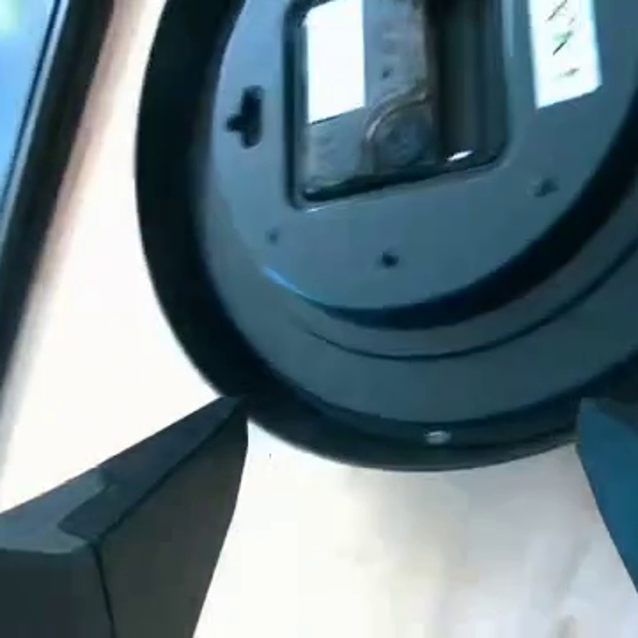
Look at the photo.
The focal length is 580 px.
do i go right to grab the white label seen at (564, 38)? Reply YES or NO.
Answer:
YES
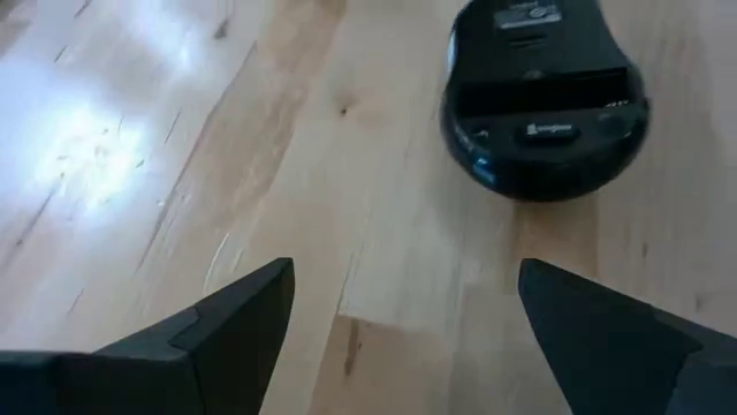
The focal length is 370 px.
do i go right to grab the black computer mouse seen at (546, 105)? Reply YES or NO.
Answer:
YES
